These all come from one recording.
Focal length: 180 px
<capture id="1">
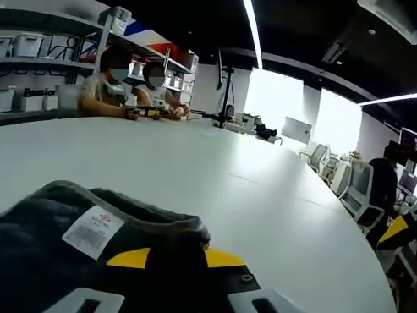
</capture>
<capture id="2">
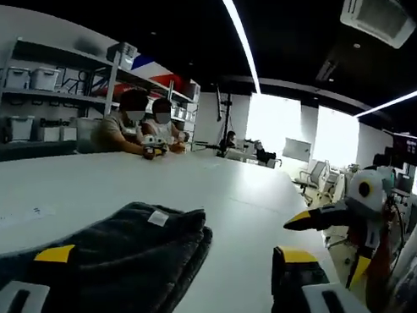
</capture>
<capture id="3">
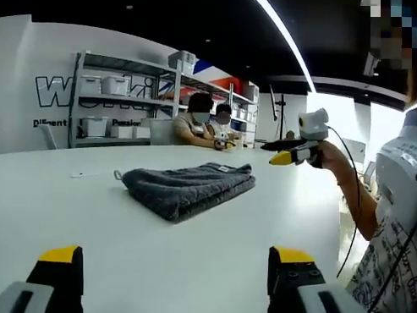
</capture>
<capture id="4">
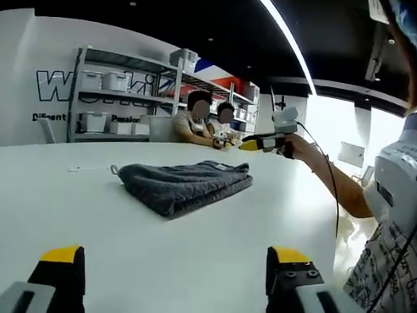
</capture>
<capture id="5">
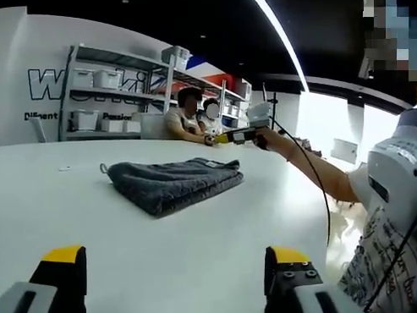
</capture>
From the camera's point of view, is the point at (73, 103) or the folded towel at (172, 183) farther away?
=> The point at (73, 103)
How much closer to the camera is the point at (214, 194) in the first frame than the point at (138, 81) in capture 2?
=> 264.0 cm
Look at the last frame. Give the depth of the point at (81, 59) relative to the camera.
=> Approx. 186.9 cm
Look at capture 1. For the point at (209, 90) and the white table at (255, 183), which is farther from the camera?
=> The point at (209, 90)
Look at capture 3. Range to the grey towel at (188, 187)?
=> Approx. 32.7 cm
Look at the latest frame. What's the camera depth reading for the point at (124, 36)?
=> Approx. 241.1 cm
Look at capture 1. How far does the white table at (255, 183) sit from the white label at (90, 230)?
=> Approx. 33.2 cm
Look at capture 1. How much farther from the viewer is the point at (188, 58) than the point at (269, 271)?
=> Approx. 422.4 cm
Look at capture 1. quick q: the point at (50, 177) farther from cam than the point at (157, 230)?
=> Yep
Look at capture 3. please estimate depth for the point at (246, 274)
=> Approx. 16.6 cm
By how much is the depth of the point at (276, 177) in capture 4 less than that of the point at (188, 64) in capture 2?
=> 382.6 cm
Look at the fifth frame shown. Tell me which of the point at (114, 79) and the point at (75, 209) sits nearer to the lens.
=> The point at (75, 209)
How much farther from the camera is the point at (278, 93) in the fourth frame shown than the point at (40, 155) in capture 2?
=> 436.1 cm
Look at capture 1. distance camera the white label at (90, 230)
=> Approx. 9.0 cm
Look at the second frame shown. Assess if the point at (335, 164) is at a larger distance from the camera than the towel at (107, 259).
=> Yep
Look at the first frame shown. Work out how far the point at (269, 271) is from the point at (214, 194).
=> Approx. 15.7 cm
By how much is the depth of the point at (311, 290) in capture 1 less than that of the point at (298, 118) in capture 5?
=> 546.5 cm
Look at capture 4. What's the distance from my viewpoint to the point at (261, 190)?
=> Approx. 48.3 cm
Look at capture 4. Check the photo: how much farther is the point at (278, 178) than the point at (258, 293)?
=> Approx. 52.6 cm
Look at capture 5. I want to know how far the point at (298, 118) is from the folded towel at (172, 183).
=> Approx. 633.0 cm
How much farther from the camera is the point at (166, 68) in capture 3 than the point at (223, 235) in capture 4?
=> 231.6 cm
